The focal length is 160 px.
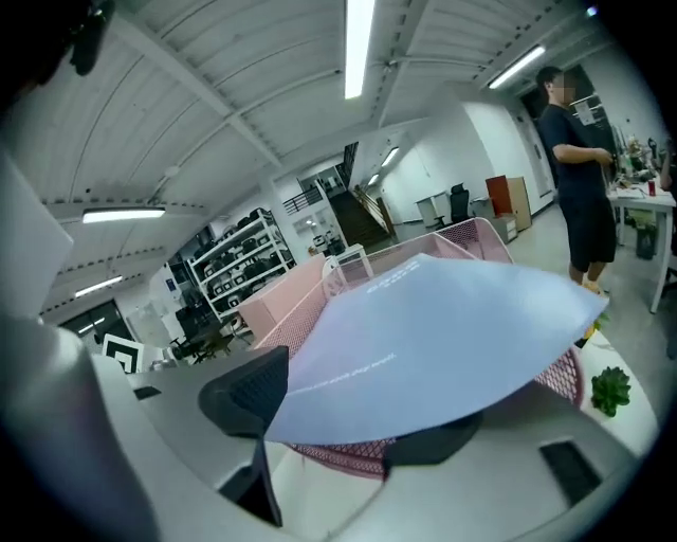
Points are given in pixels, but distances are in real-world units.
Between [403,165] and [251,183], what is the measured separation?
401.1 cm

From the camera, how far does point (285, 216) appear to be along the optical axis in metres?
2.84

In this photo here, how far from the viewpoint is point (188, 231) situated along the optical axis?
285.0cm

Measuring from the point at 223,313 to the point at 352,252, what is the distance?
2.90 m

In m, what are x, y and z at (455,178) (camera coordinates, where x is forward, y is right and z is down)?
(2.562, 2.434, -1.851)

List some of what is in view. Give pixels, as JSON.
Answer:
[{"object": "notebook", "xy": [443, 329]}]

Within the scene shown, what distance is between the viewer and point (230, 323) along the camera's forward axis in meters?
2.94

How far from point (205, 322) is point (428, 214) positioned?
19.892ft

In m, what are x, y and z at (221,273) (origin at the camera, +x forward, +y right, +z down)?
(2.918, -2.393, 0.101)

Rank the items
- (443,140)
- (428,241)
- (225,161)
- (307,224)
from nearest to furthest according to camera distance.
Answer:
(428,241), (225,161), (443,140), (307,224)

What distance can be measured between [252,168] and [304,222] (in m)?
5.45

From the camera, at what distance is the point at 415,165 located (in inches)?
137.98

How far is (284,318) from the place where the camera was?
0.20 metres

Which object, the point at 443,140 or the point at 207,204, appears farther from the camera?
the point at 207,204

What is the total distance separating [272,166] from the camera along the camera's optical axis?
2615 millimetres

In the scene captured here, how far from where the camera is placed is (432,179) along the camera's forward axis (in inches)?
126.79

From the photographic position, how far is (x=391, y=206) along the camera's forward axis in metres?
5.47

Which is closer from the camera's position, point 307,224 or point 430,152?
point 430,152
